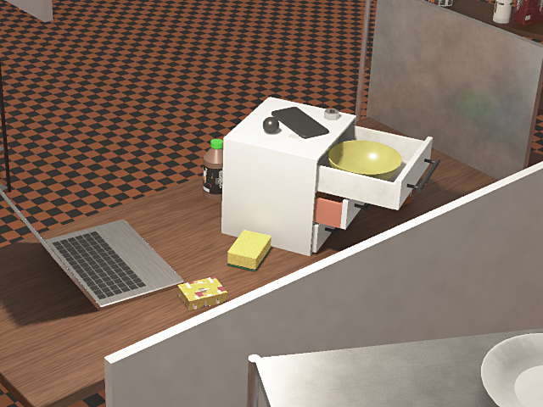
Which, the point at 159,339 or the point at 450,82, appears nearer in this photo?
the point at 159,339

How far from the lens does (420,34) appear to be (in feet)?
9.88

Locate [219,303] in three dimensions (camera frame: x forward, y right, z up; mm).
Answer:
(2386, -114, -218)

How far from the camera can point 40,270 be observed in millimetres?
2469

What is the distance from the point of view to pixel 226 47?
5.33m

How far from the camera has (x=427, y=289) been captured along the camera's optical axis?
2279mm

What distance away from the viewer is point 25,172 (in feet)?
13.57

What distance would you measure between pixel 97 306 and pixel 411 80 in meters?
1.22

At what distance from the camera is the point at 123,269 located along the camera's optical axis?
8.092 feet

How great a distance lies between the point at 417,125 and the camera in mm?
3122

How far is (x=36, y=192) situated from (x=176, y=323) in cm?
184.1

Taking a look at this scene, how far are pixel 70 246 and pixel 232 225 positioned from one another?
15.12 inches

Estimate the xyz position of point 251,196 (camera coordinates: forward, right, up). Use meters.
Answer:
(2.564, -0.047, 0.017)

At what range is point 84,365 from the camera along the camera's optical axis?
2.18 metres

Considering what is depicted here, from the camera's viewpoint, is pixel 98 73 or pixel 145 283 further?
pixel 98 73

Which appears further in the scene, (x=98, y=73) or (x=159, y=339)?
(x=98, y=73)

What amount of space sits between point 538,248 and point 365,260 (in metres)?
0.63
